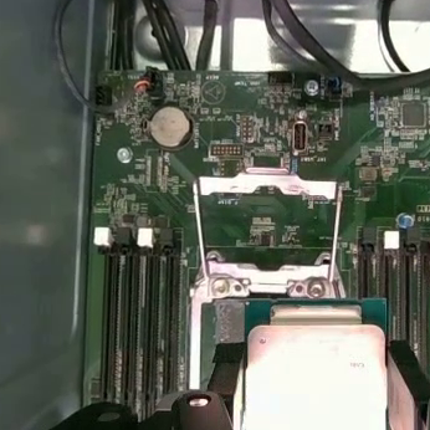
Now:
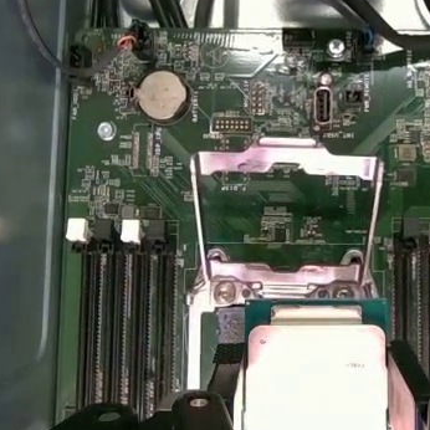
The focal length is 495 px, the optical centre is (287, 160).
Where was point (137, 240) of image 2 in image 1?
[150, 245]
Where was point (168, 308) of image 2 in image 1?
[175, 300]
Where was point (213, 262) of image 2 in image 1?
[211, 263]
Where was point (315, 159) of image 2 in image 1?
[291, 183]
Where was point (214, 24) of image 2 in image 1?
[212, 64]
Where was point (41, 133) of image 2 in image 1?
[73, 158]
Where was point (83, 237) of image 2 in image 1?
[107, 242]
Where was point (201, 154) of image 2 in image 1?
[202, 179]
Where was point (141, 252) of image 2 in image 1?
[153, 255]
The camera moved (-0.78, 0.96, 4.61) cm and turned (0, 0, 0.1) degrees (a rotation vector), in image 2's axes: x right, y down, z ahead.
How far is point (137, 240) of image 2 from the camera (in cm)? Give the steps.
Same point in image 1: (150, 245)
Lens distortion: small
Without the rotation = (150, 245) rotated by (0, 0, -0.1) degrees = (150, 245)
Shift in x = 150 - 137 = 13 px
Pixels from centre = 150 - 287 = -137 px
Depth = (focal length * move right - pixels from centre * move ahead) / shift = (495 * (-0.78) - (-137) * 4.61) / 13 = (-386.1 - (-631.57)) / 13 = 245.47 / 13 = 18.9 cm
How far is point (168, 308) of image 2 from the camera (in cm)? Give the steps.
Same point in image 1: (175, 300)
Lens distortion: small
Without the rotation = (175, 300) rotated by (0, 0, -0.1) degrees = (175, 300)
Shift in y = 300 - 308 = -8 px, too small to triangulate
Depth ≈ 19.5 cm
